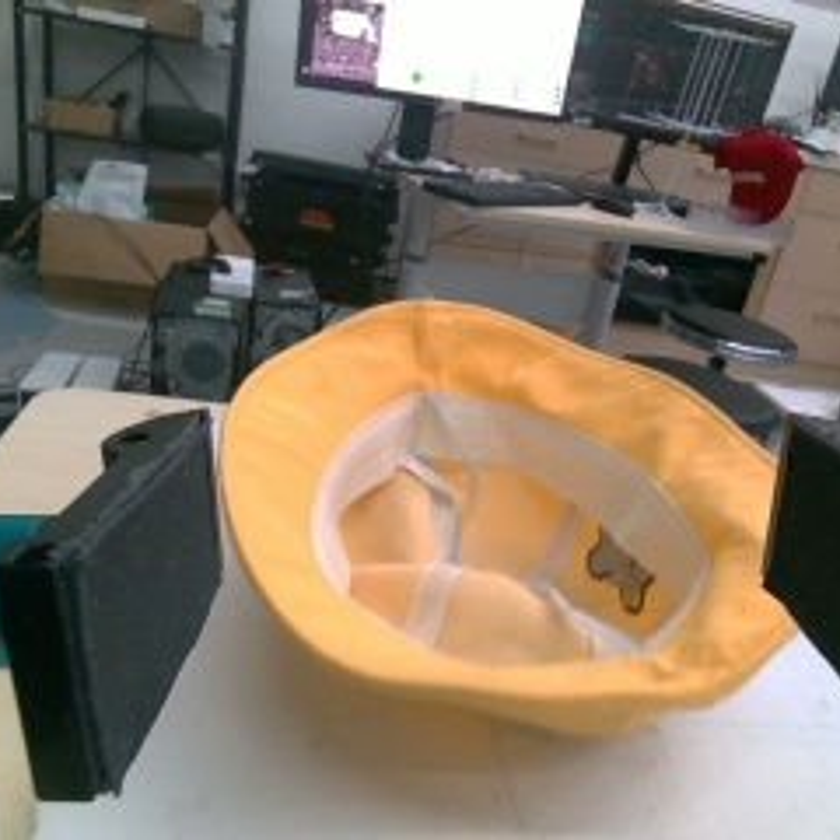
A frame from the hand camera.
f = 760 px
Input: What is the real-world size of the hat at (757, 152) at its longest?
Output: Probably 0.7 feet.
